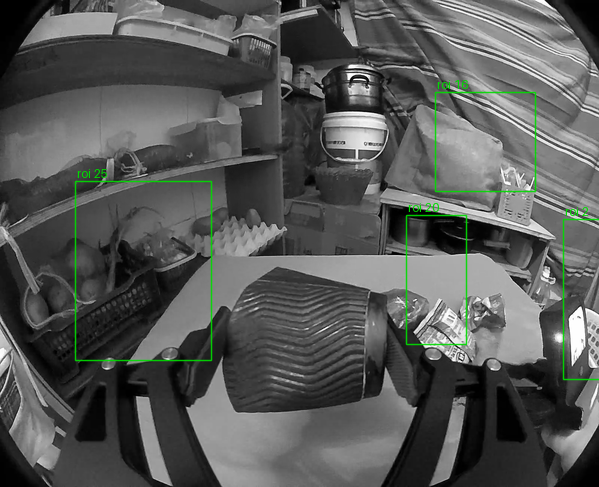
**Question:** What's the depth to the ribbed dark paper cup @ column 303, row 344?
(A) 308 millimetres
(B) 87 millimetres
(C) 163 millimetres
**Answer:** (B)

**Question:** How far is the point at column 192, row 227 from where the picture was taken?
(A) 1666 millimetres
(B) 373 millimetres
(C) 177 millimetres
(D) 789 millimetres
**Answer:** (D)

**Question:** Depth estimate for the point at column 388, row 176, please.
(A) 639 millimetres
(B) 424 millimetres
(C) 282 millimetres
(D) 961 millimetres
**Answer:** (D)

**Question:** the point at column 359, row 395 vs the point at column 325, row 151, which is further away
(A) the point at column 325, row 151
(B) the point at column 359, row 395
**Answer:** (A)

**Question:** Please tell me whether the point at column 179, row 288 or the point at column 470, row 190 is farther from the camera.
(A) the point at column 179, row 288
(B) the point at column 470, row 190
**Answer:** (B)

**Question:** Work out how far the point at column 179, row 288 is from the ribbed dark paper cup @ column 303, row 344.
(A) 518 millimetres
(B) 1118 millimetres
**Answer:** (A)

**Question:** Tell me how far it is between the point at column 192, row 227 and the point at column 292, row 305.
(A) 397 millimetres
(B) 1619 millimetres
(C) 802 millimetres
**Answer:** (C)

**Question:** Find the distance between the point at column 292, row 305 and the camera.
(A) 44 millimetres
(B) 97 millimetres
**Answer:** (B)

